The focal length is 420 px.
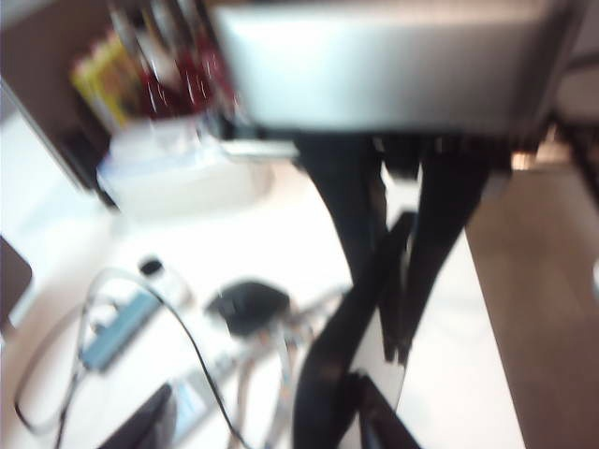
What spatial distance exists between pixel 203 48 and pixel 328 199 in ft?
2.781

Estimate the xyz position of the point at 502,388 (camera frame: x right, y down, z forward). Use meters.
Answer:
(0.190, 0.159, 0.417)

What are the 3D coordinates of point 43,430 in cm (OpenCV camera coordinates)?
(-32.5, 25.3, 52.3)

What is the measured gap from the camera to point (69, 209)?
3.054 ft

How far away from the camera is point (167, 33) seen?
0.802m

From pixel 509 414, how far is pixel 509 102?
398 millimetres

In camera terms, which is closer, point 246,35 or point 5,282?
point 246,35

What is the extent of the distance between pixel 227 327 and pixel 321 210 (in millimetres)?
247

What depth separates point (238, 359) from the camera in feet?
1.718

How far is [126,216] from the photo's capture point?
0.836 meters

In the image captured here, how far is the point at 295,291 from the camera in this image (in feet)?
1.910

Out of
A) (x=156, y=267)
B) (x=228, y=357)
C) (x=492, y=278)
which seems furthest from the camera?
(x=492, y=278)

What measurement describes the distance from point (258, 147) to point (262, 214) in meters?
0.530

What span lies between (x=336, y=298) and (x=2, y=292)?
523 millimetres

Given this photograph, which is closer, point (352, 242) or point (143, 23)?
point (352, 242)

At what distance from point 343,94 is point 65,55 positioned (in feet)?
3.132

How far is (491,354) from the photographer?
1.462ft

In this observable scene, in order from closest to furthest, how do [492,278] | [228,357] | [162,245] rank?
1. [228,357]
2. [162,245]
3. [492,278]

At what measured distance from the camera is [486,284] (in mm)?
1452

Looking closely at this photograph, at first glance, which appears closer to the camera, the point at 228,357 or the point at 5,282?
the point at 228,357

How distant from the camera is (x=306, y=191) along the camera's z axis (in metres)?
0.746

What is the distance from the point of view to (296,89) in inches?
3.60

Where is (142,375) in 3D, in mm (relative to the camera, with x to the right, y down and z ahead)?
(-211, 192, 547)
